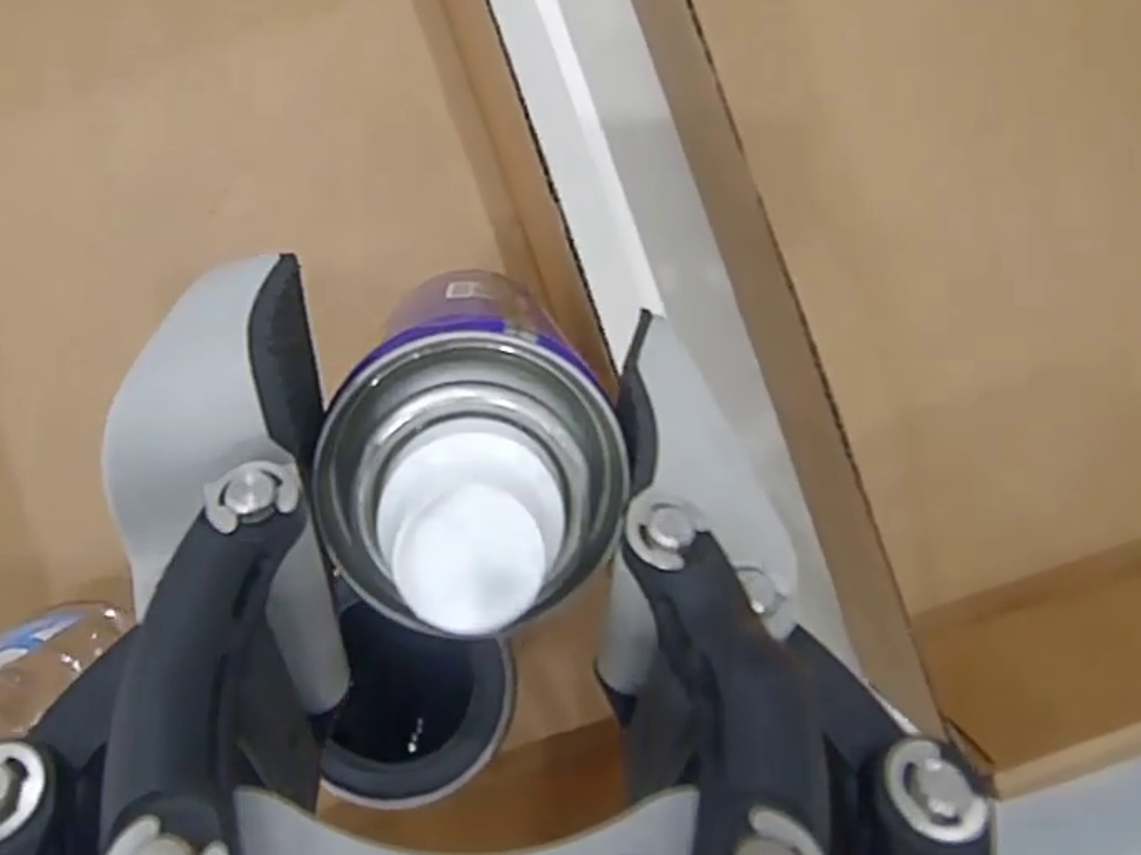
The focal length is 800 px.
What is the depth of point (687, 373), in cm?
12.1
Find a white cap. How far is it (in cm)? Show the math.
Pixel: (471, 506)
Edges: (424, 622), (508, 428)
Size in the image = sqrt((508 - 424)^2 + (622 - 428)^2) = 211 px
Actual size ≈ 2.6 cm
Distance from the camera = focal length * actual size / size in the image = 800 * 2.6 / 211 = 9.9 cm
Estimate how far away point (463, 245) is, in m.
0.231
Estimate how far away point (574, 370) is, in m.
0.111
